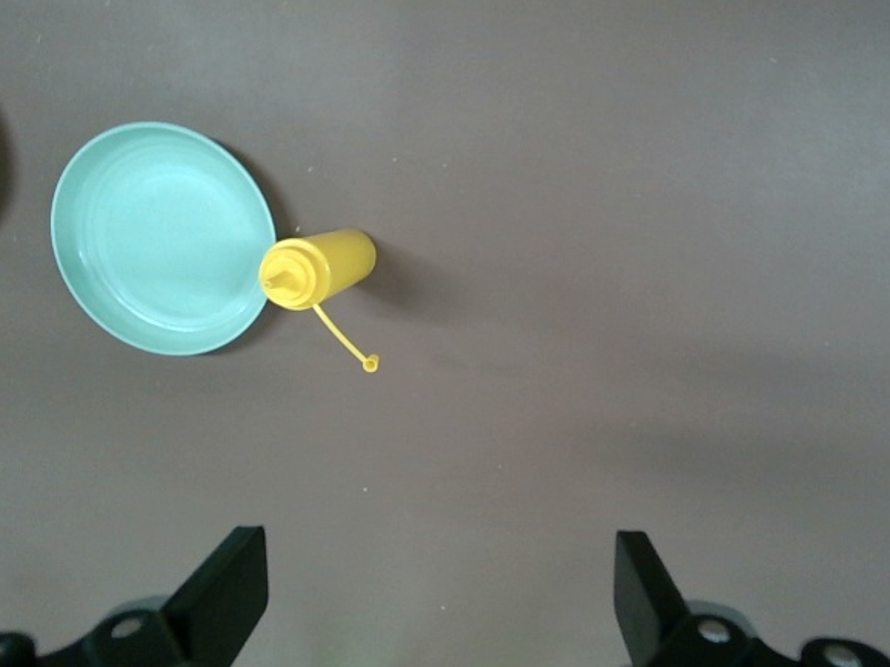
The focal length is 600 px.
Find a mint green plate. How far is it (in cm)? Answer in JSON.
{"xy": [162, 225], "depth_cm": 52.4}
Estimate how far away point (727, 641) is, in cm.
10.0
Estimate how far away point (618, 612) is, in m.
0.141
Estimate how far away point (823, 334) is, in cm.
52.2
